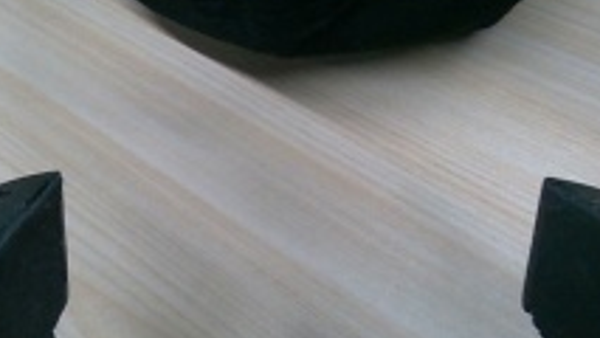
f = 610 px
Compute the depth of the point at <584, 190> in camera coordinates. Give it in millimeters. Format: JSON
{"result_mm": 94}
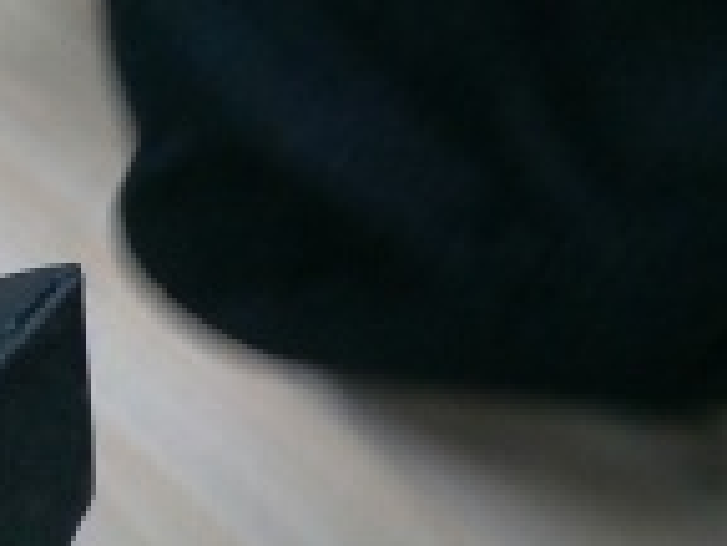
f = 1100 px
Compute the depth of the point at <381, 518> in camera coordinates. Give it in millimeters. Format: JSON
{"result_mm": 204}
